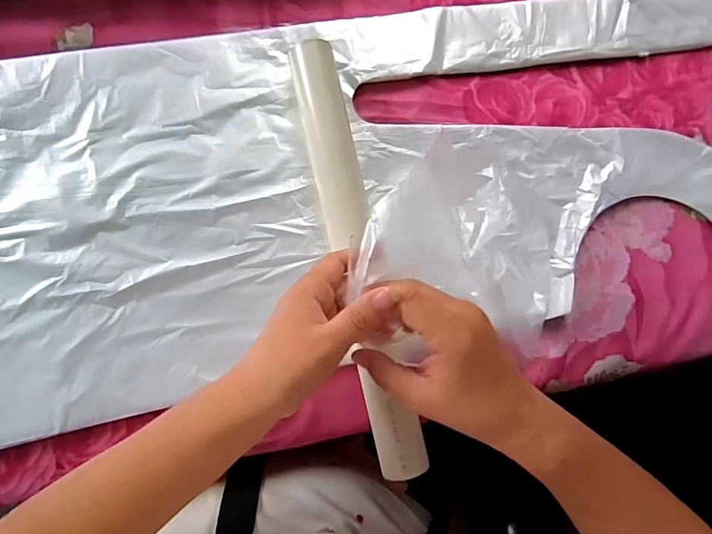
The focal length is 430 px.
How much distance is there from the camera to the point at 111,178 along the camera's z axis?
36.0 cm

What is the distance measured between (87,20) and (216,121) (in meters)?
0.14

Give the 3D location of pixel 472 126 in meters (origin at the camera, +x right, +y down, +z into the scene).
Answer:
(0.107, -0.129, 0.397)

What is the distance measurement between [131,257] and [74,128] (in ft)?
0.39

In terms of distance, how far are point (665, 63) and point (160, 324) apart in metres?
0.55

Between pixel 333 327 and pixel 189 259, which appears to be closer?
pixel 333 327

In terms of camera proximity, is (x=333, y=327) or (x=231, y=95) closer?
(x=333, y=327)

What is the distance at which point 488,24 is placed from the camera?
1.351 feet

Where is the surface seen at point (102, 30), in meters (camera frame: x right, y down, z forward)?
(-0.221, -0.205, 0.378)

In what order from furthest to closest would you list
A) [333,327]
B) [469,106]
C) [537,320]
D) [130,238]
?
[469,106] > [130,238] > [537,320] > [333,327]

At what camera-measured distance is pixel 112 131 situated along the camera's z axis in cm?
36.6

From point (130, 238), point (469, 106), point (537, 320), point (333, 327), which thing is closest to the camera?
point (333, 327)

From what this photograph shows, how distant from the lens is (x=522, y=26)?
16.31 inches

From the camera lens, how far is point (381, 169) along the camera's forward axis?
388 mm

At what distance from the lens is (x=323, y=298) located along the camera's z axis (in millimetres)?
278

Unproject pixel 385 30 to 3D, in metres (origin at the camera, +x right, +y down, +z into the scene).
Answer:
(0.027, -0.217, 0.398)

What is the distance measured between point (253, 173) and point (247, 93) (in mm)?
73

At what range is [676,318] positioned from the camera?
1.334ft

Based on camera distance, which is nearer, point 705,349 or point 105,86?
point 105,86

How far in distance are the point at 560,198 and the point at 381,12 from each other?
0.24 metres

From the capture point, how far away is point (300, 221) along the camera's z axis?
37.9cm

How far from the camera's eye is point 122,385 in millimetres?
342

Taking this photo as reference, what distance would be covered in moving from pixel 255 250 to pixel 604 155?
339 millimetres
